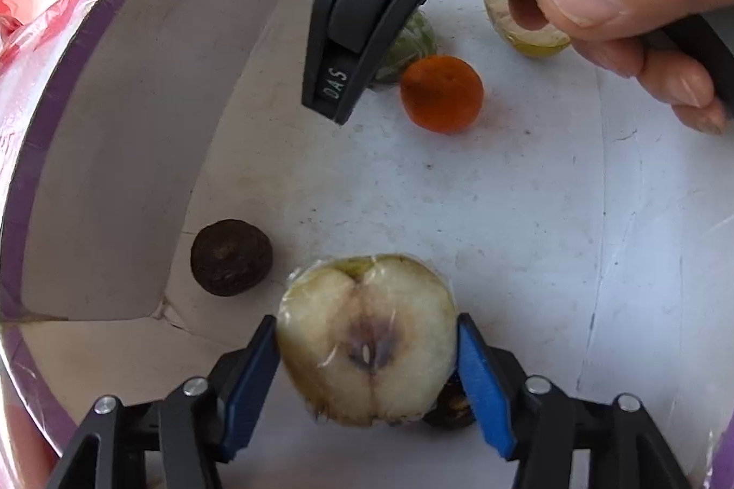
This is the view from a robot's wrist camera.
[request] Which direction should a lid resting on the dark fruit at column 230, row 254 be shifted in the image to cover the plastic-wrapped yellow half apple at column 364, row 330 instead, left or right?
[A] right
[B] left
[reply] [A] right
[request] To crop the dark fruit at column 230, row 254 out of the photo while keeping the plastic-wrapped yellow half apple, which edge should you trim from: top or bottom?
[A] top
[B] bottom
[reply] [A] top
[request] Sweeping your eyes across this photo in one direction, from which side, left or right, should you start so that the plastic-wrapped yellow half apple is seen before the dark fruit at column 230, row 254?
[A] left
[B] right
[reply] [B] right
